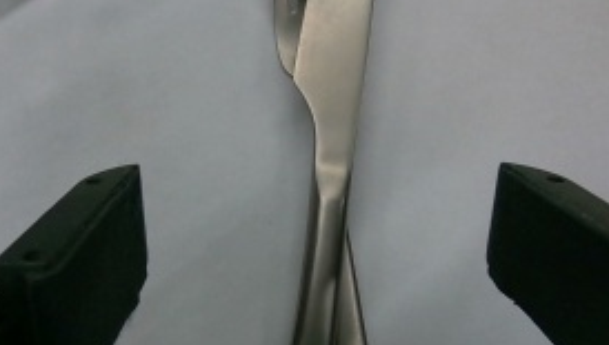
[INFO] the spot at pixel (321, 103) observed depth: 13.9 centimetres
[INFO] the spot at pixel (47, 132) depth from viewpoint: 14.9 centimetres
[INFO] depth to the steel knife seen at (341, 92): 14.0 centimetres
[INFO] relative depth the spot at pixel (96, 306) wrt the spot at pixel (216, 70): -7.9 centimetres
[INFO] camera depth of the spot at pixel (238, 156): 15.1 centimetres
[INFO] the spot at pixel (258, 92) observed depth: 15.6 centimetres
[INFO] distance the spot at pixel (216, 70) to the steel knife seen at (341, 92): 4.4 centimetres
